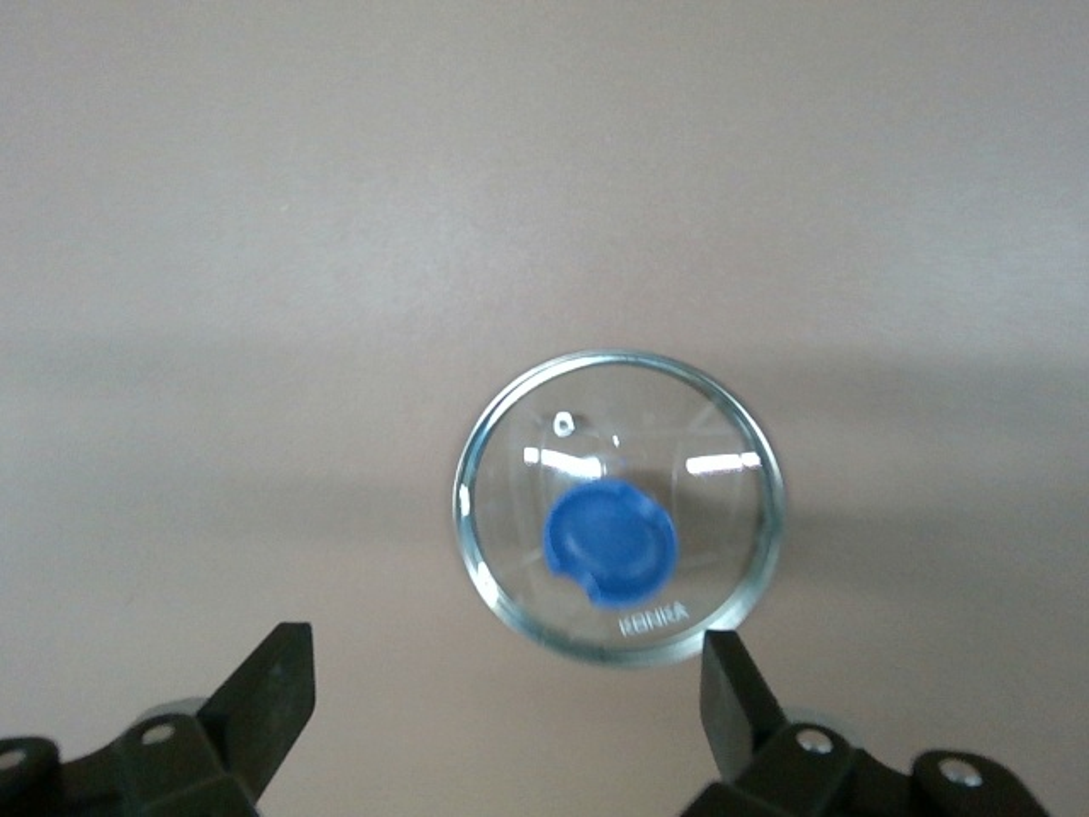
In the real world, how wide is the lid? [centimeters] Close to 17.5 centimeters.
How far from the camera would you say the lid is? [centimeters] It's 30.3 centimeters away.
